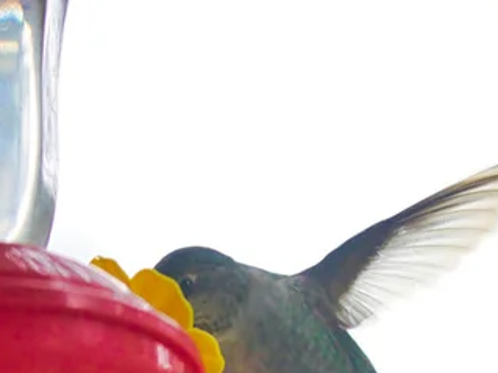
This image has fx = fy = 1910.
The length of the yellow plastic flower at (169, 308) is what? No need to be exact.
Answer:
Around 0.03 m.
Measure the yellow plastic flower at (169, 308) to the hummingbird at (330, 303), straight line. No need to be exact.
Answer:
Around 0.15 m.
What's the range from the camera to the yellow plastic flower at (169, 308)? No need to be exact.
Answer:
Around 0.34 m.
